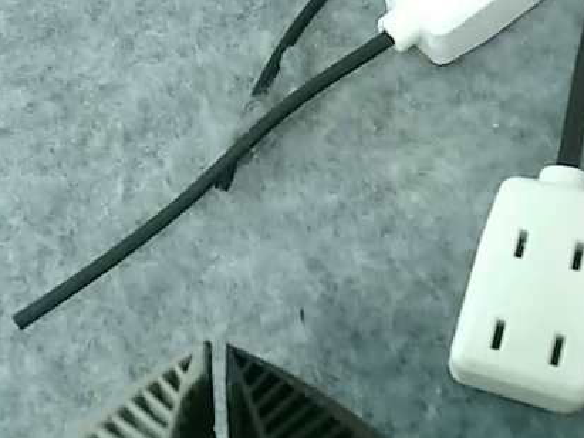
the spot at (418,353) z distance from camera	16 centimetres
nearer the camera, the spot at (466,233) or the spot at (162,381)	the spot at (162,381)
nearer the camera, the spot at (554,396) or the spot at (2,287)	the spot at (554,396)
sensor-to-spot at (273,373) distance	12 centimetres
spatial distance the spot at (418,353) to the spot at (162,381)	7 centimetres
measured depth of the spot at (297,54)	20 centimetres
measured distance the spot at (297,54) to the spot at (466,233)	8 centimetres
